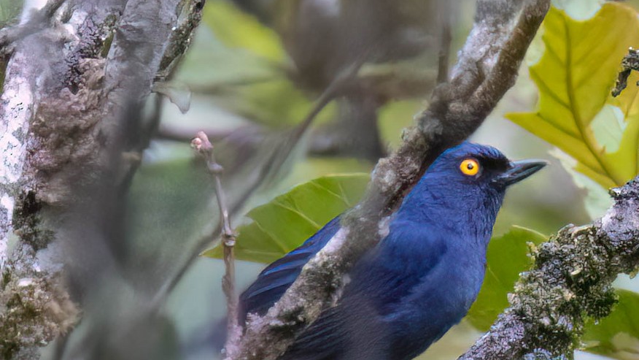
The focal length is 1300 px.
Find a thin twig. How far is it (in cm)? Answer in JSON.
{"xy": [258, 179], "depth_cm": 42.5}
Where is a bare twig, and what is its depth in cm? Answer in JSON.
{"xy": [225, 230], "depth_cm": 41.2}
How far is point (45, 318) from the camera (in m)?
0.423
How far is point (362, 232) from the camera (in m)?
0.431
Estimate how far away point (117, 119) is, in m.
0.423
